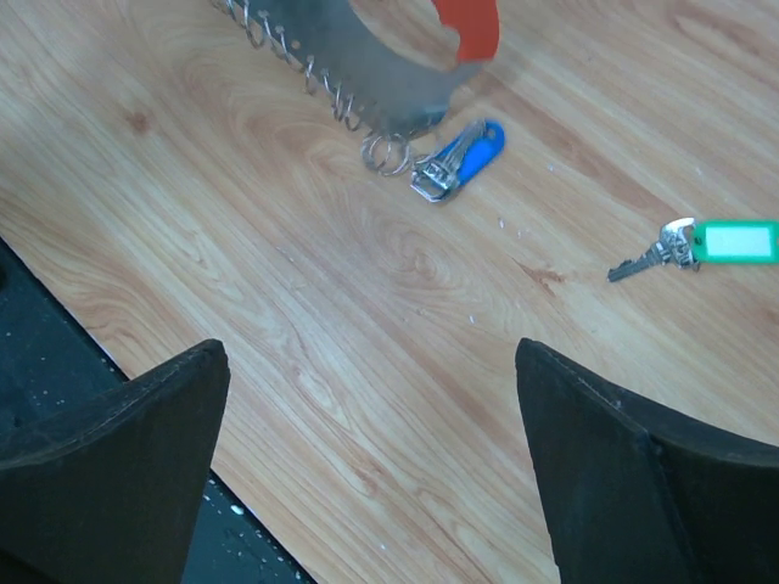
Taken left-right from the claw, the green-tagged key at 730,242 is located 18.4 centimetres right.
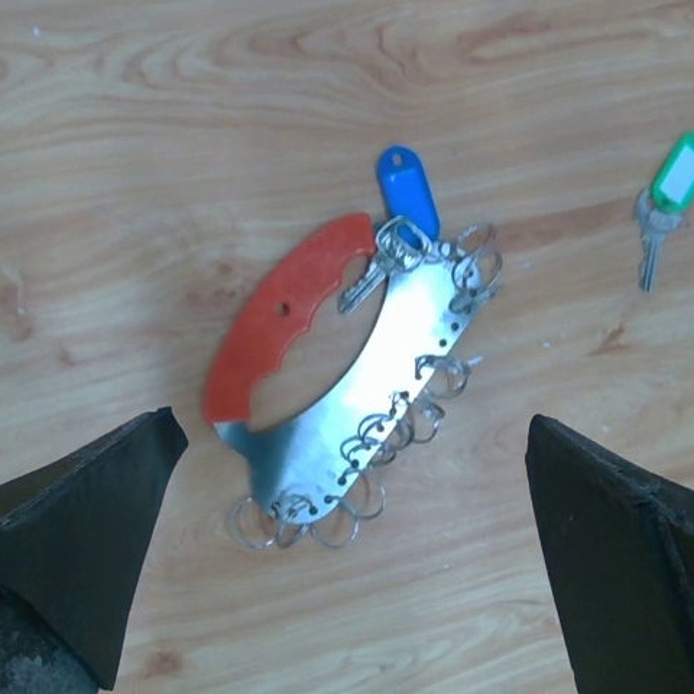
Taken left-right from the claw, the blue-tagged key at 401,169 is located 2.4 centimetres right.
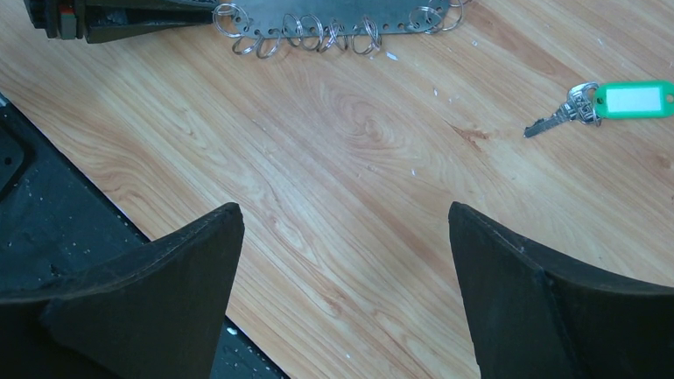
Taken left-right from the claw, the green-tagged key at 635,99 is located 17.7 centimetres right.
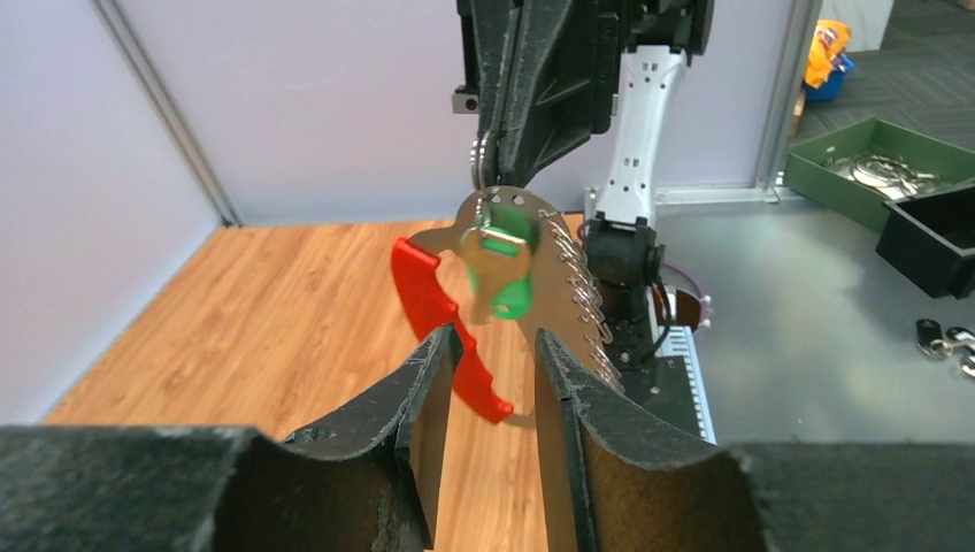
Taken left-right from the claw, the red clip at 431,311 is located 2.3 centimetres left.
